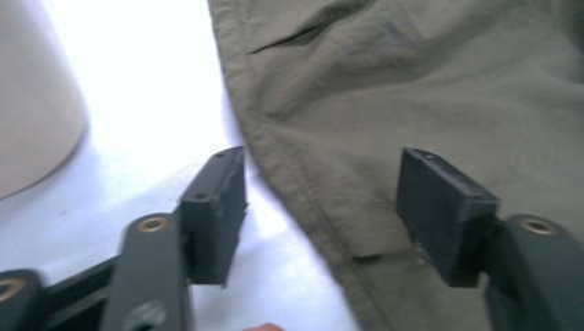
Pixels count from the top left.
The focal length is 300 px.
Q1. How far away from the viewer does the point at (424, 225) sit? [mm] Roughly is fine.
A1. 82 millimetres.

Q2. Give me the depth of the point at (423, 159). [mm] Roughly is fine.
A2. 87 millimetres.

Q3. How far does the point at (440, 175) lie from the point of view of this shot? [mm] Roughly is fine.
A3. 78 millimetres.

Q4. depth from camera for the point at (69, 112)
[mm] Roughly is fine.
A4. 99 millimetres.

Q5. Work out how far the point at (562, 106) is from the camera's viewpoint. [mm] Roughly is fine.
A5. 143 millimetres.

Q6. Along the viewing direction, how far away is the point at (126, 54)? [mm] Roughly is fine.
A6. 131 millimetres.

